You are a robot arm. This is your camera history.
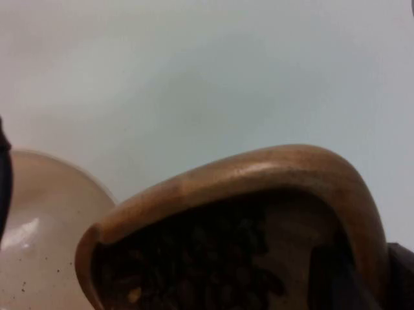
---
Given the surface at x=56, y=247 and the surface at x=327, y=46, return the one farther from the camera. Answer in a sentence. The surface at x=327, y=46 is the farther one.
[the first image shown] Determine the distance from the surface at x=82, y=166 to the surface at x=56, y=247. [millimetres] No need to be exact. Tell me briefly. 74 mm
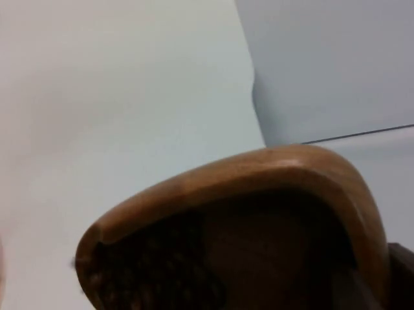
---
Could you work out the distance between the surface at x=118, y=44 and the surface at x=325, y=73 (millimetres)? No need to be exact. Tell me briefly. ~274 mm
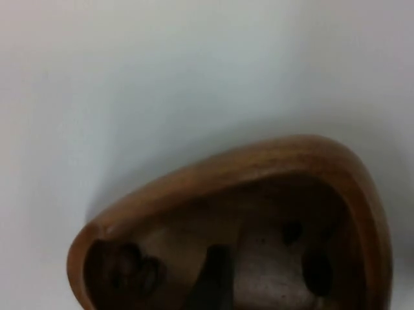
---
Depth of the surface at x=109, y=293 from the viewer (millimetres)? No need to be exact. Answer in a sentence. The surface at x=109, y=293 sits about 127 mm away.
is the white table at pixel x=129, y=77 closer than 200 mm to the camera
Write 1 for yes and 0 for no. 1
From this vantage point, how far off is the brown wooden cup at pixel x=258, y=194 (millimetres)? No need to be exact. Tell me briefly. 117 mm or so.
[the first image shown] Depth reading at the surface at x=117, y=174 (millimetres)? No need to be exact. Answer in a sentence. It's roughly 366 mm from the lens.
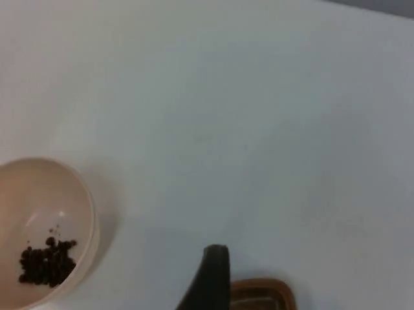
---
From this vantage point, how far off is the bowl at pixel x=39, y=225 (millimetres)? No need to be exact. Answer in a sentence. The bowl at pixel x=39, y=225 sits about 423 mm away.
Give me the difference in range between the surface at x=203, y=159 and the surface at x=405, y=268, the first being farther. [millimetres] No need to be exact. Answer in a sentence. The surface at x=203, y=159 is farther by 74 mm.
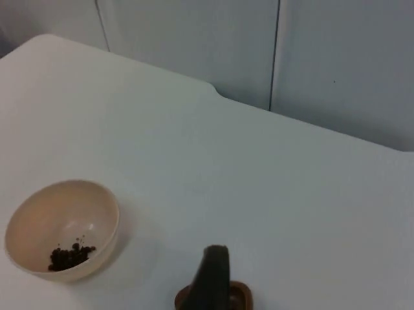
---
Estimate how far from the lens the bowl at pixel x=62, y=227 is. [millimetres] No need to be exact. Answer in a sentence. It's 571 mm away.
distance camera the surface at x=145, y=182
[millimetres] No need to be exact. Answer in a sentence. It's 644 mm away.
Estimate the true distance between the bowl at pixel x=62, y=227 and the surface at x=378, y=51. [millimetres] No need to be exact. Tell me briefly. Straight line: 521 mm.
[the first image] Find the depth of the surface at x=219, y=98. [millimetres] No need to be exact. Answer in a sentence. I'd estimate 406 mm.
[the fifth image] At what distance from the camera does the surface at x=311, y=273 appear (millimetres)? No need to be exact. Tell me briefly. Maybe 518 mm.
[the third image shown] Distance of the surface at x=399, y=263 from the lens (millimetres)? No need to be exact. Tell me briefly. 124 mm or so.
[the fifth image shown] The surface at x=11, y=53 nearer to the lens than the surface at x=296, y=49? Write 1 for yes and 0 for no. 0
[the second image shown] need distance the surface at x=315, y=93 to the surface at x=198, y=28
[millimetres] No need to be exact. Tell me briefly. Roughly 187 mm in a straight line.
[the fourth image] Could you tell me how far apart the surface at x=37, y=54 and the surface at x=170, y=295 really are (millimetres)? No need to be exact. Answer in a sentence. That's roughly 367 mm.
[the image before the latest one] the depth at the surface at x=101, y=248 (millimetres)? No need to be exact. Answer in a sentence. It's 412 mm away.
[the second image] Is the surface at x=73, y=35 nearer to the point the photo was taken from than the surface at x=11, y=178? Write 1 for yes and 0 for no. 0
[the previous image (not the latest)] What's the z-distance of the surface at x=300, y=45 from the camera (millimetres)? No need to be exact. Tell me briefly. About 473 mm.
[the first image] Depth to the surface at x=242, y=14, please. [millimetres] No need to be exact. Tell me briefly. Roughly 424 mm.
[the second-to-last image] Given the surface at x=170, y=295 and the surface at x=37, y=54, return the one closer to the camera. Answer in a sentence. The surface at x=170, y=295 is closer to the camera.
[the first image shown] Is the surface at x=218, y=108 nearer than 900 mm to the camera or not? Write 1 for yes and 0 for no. 1
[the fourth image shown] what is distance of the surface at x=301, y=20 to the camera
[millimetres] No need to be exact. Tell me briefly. Somewhere near 487 mm.
